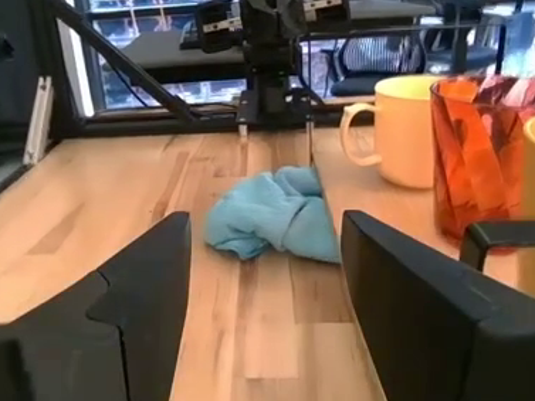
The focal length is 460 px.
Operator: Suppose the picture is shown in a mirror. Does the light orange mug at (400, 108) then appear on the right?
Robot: no
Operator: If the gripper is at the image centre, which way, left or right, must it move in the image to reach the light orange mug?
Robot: right
